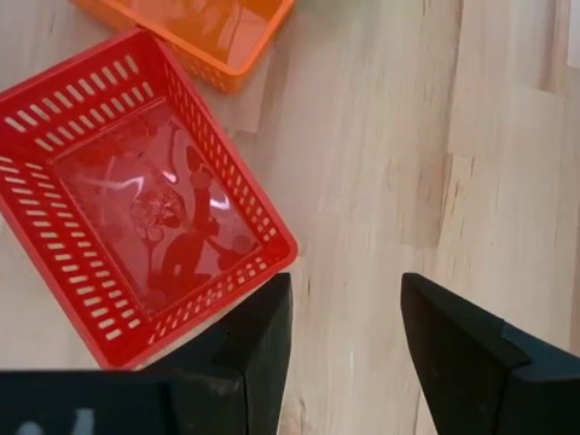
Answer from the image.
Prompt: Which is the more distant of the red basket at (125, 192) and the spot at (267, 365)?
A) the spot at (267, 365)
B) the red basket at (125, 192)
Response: B) the red basket at (125, 192)

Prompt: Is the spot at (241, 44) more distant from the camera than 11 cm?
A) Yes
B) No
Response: A) Yes

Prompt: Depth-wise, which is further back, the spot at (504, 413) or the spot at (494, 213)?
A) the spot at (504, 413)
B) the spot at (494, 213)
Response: B) the spot at (494, 213)

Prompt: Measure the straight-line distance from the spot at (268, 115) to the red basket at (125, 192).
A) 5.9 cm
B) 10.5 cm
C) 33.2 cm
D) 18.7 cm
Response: B) 10.5 cm

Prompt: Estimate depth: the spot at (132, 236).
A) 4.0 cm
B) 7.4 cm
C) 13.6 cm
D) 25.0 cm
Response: D) 25.0 cm

